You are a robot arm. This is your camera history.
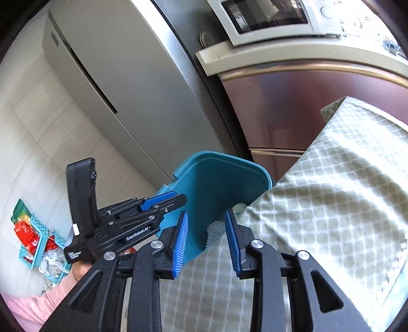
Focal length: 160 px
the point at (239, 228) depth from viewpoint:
9.8 centimetres
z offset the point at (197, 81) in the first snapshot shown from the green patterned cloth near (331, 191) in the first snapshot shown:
30.4 centimetres
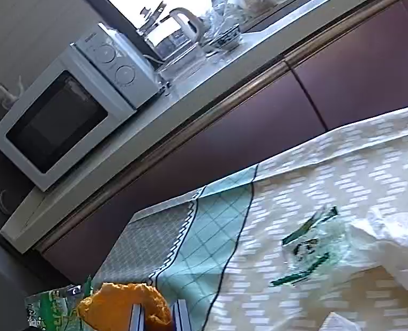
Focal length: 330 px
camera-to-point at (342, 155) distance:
31.0 centimetres
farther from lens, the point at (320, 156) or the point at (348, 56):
the point at (348, 56)
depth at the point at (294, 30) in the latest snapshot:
59.2 centimetres
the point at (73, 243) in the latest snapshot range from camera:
72.0 centimetres
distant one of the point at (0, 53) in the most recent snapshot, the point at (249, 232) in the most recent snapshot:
the point at (0, 53) in the most recent snapshot
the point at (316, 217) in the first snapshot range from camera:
10.7 centimetres
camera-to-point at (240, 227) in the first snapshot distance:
9.8 centimetres
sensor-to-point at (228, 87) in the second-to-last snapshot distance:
43.2 centimetres
